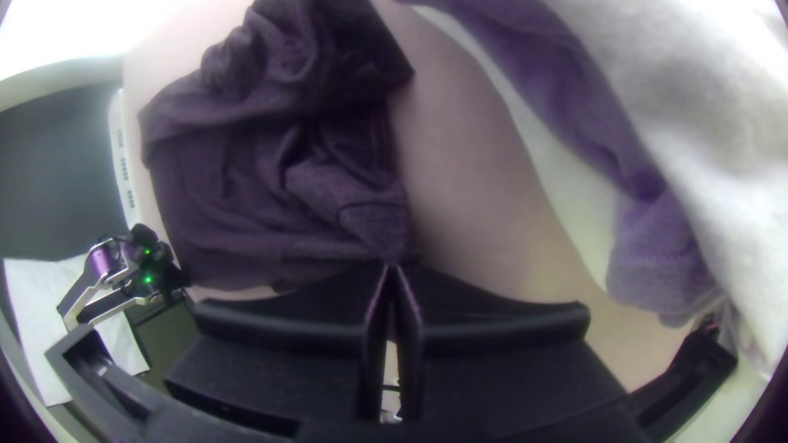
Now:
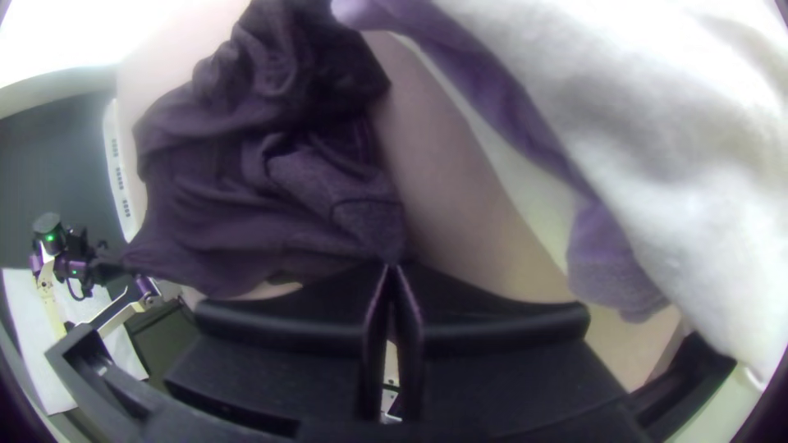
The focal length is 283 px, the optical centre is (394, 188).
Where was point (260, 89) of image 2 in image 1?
[275, 75]
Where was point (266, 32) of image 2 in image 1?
[282, 15]
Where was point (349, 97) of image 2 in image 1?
[368, 84]
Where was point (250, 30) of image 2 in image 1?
[265, 14]
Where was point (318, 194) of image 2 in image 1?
[331, 186]
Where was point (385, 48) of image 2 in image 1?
[408, 34]
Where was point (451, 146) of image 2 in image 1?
[475, 140]
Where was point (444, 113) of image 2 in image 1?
[468, 105]
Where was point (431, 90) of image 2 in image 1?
[455, 80]
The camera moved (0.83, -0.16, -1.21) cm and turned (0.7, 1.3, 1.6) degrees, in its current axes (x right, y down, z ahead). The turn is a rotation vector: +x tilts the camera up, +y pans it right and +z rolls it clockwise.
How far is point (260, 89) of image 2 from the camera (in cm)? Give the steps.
Match in image 1: (275, 75)
Lens distortion: too large to triangulate
Depth ~ 18.6 cm
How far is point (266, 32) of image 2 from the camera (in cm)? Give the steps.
Match in image 1: (282, 15)
Lens distortion: too large to triangulate
Depth ~ 16.0 cm
